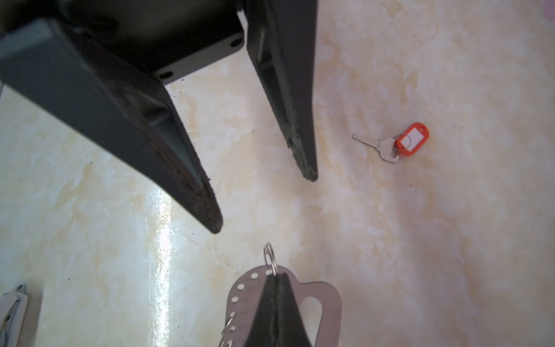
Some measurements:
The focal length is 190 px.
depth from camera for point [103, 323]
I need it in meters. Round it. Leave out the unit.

0.17

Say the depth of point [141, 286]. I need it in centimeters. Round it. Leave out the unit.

18

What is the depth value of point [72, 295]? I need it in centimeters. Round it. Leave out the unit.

17

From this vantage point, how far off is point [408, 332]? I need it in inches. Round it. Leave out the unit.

7

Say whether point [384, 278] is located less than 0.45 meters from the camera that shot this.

yes

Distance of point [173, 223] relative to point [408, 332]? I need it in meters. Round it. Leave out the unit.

0.23

